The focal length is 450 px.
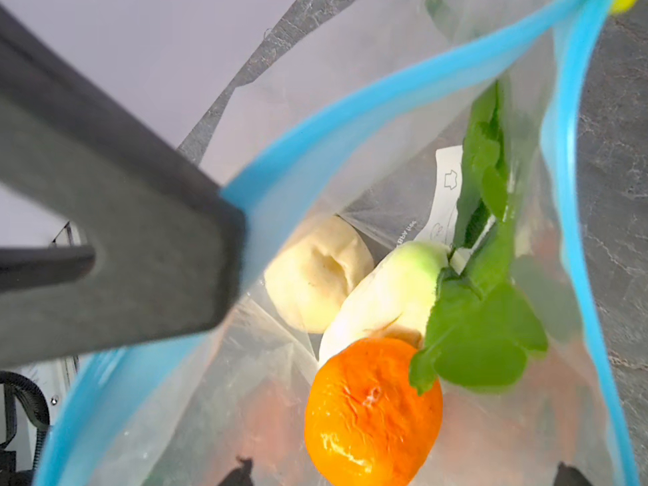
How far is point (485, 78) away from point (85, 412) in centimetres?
7.5

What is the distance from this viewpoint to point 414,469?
0.590 feet

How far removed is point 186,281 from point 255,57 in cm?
47.2

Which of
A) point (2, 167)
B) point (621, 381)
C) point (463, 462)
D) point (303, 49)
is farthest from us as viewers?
point (303, 49)

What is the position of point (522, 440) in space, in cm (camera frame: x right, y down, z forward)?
(11.0, 10.2, 23.2)

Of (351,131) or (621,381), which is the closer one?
(351,131)

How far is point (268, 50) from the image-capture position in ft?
1.567

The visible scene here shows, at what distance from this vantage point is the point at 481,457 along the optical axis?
24.4 cm

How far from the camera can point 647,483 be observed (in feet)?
0.632

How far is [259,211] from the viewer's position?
6.4cm

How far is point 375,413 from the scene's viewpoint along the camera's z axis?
0.179 metres

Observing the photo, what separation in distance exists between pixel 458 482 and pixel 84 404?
9.17 inches

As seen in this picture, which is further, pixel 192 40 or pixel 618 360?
pixel 192 40

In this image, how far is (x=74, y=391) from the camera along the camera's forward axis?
73mm

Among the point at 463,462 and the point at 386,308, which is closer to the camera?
the point at 386,308

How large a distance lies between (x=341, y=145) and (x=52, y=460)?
6.5 cm

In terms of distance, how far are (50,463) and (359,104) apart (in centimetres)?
7.1

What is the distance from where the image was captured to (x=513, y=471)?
0.760 feet

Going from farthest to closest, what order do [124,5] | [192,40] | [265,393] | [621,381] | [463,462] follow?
[192,40] > [124,5] > [265,393] > [463,462] > [621,381]

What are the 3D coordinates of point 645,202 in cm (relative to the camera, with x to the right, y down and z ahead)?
(17.8, -2.1, 22.2)

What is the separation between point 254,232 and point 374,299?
6.63 inches

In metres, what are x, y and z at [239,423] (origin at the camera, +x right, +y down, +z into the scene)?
(-0.061, 0.129, 0.363)

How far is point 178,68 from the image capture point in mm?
532
